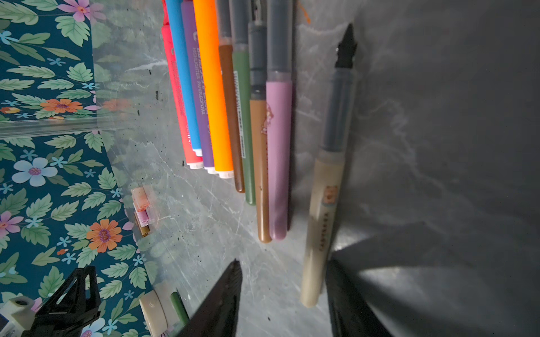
[request] what's the forward distance to the green-capped pen seen at (242, 70) from the fingertips along the gripper's axis
Give it in inches.
[reply] Approximately 1.7 inches.
[request] Lateral offset direction of the green-capped pen seen at (242, 70) relative to the TCP: left or right?
[reply] Looks like left.
[request] For the hand to aim right at the green-capped pen seen at (242, 70), up or down according to its camera?
[reply] Direction: up.
